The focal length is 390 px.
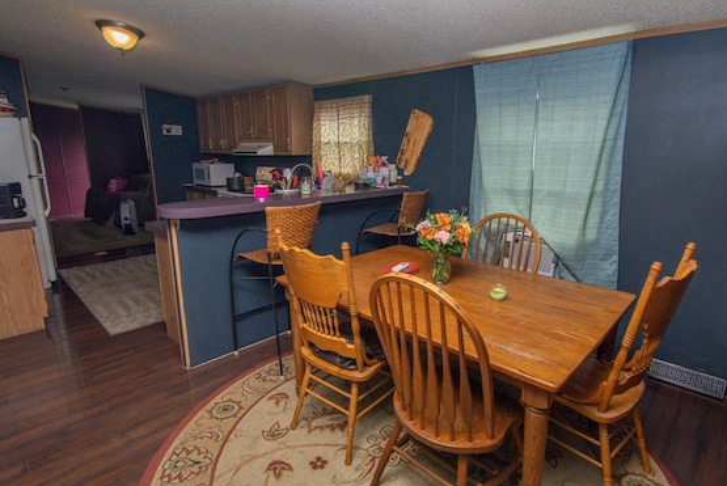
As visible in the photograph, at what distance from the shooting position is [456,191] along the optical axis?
351 centimetres

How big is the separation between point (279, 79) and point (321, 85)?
491mm

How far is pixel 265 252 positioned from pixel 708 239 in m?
2.75

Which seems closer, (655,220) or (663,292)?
(663,292)

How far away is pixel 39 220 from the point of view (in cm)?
409

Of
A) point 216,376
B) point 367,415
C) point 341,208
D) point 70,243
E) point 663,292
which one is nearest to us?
point 663,292

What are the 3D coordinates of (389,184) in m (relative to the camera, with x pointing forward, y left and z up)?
(3.89, -0.27, 0.59)

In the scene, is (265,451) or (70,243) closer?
(265,451)

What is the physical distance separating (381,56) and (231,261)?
2023 millimetres

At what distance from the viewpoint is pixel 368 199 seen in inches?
143

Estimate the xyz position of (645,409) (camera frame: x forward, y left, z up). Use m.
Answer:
(2.17, -1.62, -0.96)

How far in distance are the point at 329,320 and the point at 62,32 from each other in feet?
10.1

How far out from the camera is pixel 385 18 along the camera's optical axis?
7.58 feet

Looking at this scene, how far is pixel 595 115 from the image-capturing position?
254 cm

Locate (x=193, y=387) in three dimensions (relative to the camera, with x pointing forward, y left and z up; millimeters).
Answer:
(2447, 1053, -895)

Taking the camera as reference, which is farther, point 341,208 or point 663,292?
point 341,208

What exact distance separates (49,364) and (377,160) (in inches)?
122

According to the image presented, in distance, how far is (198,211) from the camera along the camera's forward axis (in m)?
2.36

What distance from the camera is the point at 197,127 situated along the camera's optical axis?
624 cm

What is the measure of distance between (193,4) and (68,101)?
22.5 ft

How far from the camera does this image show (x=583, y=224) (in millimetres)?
2686

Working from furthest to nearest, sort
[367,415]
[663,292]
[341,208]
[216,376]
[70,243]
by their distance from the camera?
[70,243] → [341,208] → [216,376] → [367,415] → [663,292]

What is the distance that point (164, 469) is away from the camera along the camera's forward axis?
5.90 ft
